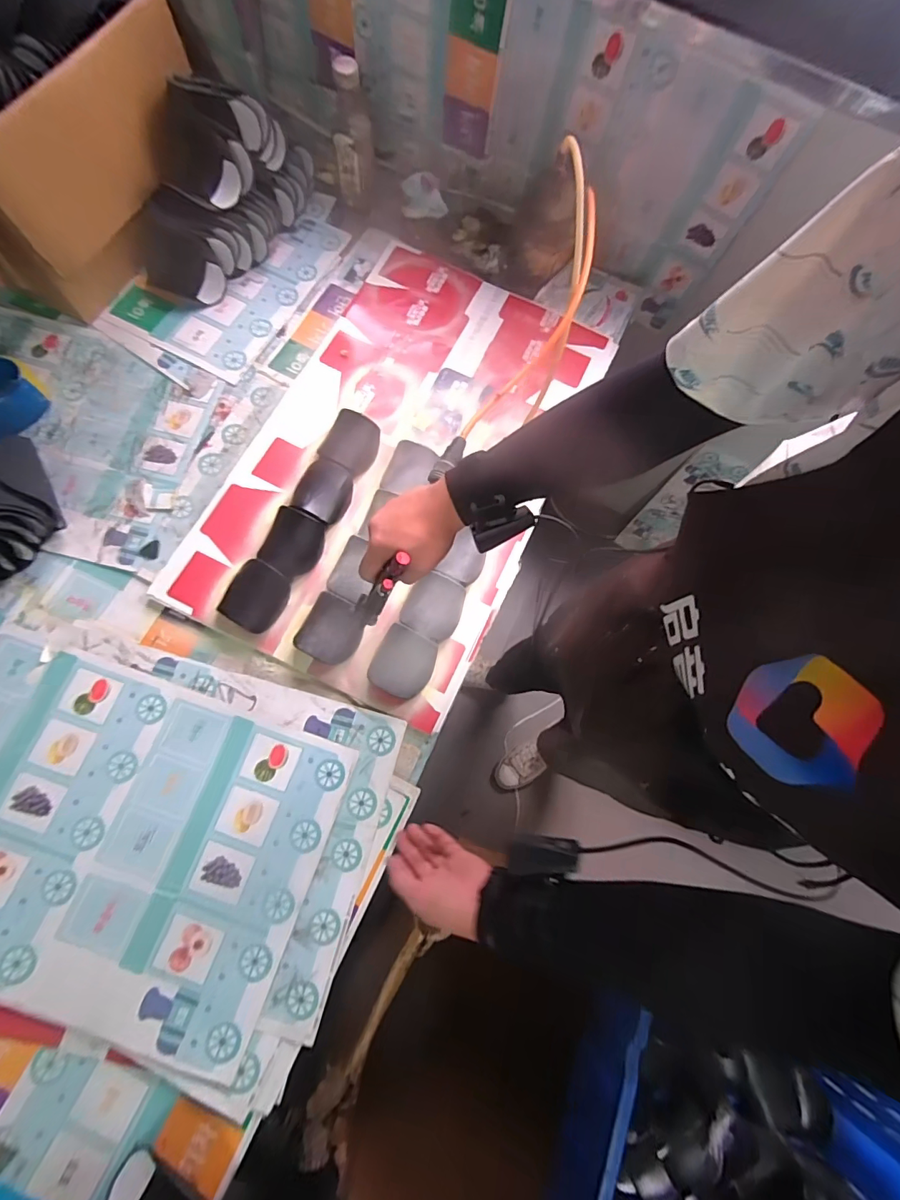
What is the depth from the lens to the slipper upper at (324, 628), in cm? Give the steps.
Edge pixels: (356, 602), (319, 663)
Actual size across the view ≈ 10.2 cm
Apparent size = √((356 − 319)² + (663 − 602)²) = 71 px
Focal length ≈ 470 px
Distance = focal length × actual size / apparent size = 470 × 10.2 / 71 = 67.5 cm
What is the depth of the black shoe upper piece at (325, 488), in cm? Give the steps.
Edge pixels: (339, 465), (313, 517)
Actual size across the view ≈ 9.3 cm
Apparent size = √((339 − 313)² + (517 − 465)²) = 58 px
Distance = focal length × actual size / apparent size = 470 × 9.3 / 58 = 75.4 cm
